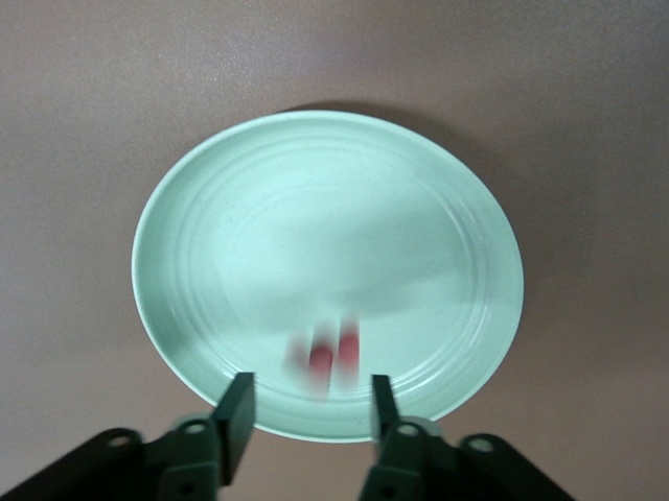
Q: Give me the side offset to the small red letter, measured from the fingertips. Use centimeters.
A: 0.5 cm to the right
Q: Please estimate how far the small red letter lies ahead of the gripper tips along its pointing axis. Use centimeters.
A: 8.1 cm
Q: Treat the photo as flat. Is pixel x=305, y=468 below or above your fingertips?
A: below
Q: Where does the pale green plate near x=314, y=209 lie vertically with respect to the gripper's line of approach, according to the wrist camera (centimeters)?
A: 8.1 cm up
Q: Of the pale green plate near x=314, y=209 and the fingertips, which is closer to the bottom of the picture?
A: the fingertips
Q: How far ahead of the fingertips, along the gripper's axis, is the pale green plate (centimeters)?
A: 4.9 cm
